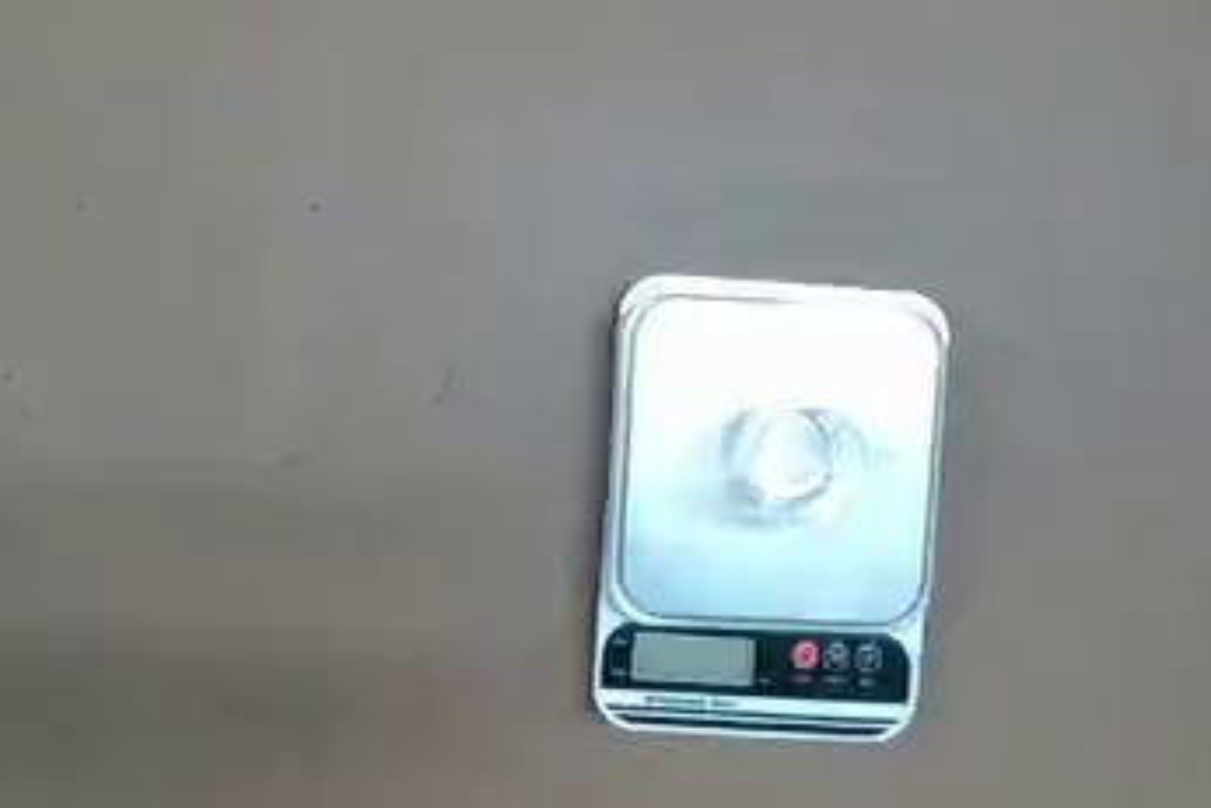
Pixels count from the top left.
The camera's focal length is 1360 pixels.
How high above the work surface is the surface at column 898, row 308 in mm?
~26 millimetres

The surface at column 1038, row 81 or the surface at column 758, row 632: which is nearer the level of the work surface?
the surface at column 1038, row 81

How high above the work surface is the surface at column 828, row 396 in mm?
~30 millimetres

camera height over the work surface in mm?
~611 millimetres

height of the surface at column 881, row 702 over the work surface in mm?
~15 millimetres

